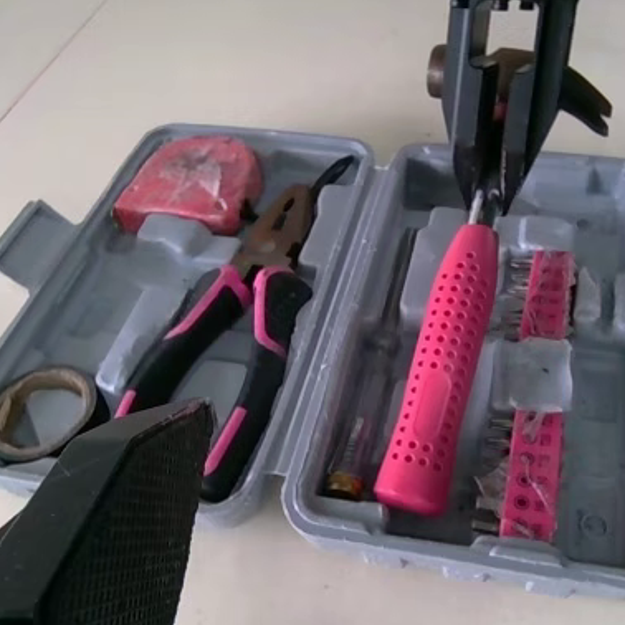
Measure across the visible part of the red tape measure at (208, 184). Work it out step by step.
Real size ≈ 6.0 cm
Opposite edges: (131, 183), (262, 186)
Apparent size = √((262 - 131)² + (186 - 183)²) = 131 px
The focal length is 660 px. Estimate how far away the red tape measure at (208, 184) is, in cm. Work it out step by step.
Distance = focal length · real size / apparent size = 660 · 6.0 / 131 = 30.2 cm
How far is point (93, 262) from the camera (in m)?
0.290
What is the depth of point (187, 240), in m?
0.285
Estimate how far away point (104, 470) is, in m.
0.070
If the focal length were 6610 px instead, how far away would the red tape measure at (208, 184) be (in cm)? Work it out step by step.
Distance = focal length · real size / apparent size = 6610 · 6.0 / 131 = 302.7 cm
